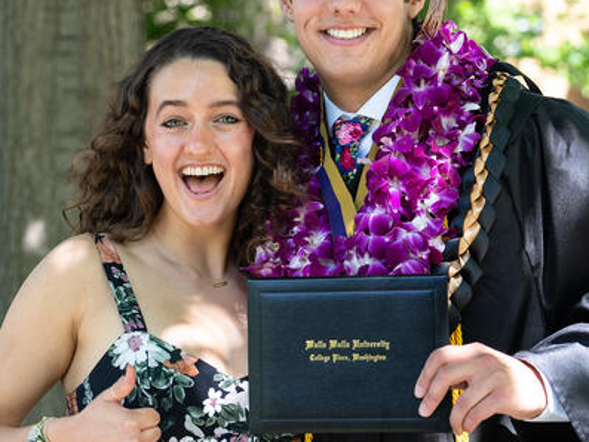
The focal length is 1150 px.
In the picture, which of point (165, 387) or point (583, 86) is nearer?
point (165, 387)

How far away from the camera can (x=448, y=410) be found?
1.97 metres

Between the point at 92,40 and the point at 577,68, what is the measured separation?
545cm

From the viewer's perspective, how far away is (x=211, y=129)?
90.6 inches

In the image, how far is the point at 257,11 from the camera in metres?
7.73

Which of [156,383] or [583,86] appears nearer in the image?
[156,383]

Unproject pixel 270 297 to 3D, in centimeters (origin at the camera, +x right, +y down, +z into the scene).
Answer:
(-4, 13, 194)

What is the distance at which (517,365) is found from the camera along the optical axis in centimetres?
195

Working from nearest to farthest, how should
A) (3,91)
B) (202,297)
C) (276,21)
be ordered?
(202,297)
(3,91)
(276,21)

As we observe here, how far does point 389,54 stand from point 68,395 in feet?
3.18

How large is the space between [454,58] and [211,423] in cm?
88

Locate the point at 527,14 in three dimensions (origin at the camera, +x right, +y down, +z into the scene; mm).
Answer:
(1723, -1535, 8573)

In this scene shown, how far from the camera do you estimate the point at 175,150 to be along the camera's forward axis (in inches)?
89.7

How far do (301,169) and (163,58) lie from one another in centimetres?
37

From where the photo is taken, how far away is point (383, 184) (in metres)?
2.27

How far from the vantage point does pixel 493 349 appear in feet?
6.77

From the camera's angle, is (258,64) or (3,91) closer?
(258,64)

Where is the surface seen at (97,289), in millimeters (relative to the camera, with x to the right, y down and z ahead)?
(-398, 139, 2301)

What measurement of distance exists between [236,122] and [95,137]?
35cm

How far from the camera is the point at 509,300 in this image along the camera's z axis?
2177mm

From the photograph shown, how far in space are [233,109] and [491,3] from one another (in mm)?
7246

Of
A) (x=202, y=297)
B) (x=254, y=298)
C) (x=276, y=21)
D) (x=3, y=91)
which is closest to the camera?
(x=254, y=298)

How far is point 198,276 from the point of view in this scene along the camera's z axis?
2.39 m
